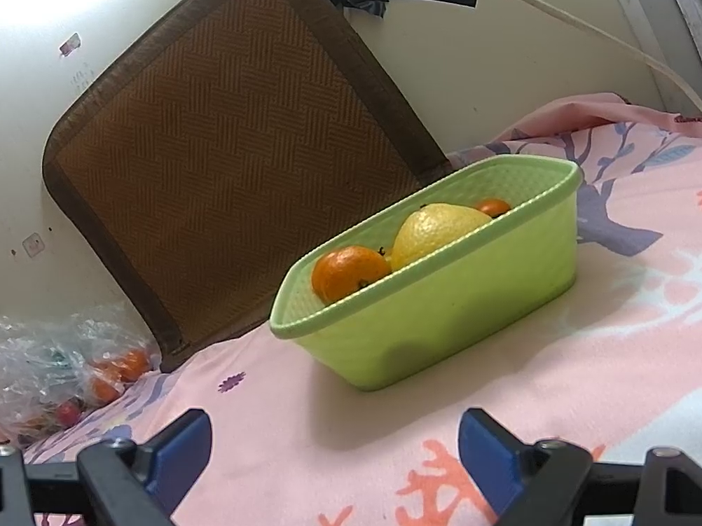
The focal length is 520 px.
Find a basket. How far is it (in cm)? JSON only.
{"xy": [475, 286], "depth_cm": 22.2}
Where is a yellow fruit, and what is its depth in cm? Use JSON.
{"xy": [436, 225], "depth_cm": 24.2}
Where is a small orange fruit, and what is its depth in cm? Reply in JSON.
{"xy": [346, 270], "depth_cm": 25.9}
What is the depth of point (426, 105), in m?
0.487
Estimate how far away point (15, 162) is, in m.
0.550
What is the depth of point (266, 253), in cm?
53.8
